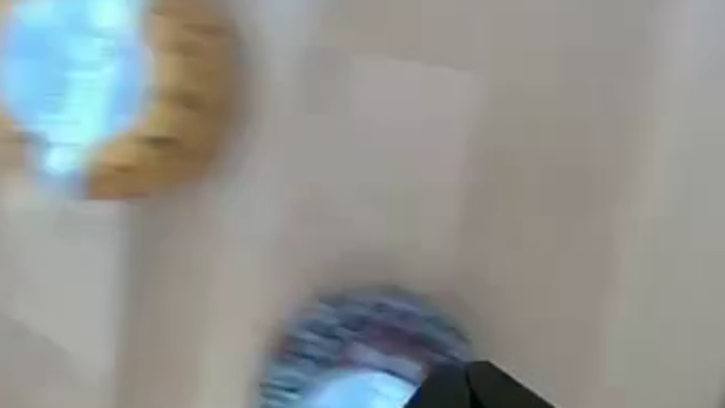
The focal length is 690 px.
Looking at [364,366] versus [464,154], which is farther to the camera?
[464,154]

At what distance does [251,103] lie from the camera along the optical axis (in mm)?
191

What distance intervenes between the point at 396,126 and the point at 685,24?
0.261ft

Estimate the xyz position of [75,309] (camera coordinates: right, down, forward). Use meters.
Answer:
(-0.084, 0.031, 0.204)

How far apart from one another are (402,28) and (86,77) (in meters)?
0.079

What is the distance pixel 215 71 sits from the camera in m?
0.168

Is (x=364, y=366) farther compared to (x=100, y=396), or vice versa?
(x=100, y=396)

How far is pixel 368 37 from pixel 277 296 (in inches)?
2.99

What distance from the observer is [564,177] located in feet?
0.612

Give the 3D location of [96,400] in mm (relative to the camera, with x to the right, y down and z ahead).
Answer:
(-81, 60, 208)

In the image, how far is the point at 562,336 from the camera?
19.2 cm

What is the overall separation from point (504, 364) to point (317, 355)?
61mm

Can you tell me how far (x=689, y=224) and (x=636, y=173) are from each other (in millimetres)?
21

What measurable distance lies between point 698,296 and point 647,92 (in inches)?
2.31

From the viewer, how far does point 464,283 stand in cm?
19.2

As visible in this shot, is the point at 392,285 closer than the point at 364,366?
No

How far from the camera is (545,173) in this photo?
0.187 m

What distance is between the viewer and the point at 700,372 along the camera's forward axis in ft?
0.622

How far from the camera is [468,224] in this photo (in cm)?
19.0

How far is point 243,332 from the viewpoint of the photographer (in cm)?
20.1

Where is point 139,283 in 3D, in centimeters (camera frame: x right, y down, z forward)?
(-6.5, 2.3, 20.2)
